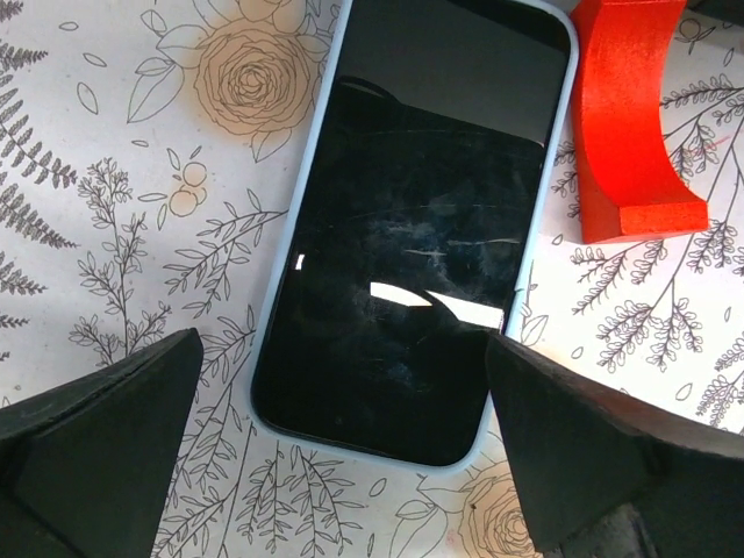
the red block at pixel x=638, y=206 sideways correction (mm; use signs: + is left): -85
fingers to the red block at pixel x=638, y=206 forward along the gripper's axis (mm): 25
the phone at pixel x=423, y=177 offset from the fingertips along pointing direction (mm): 43
the phone at pixel x=423, y=177 L-R distance from jaws (mm; positive means left): -26
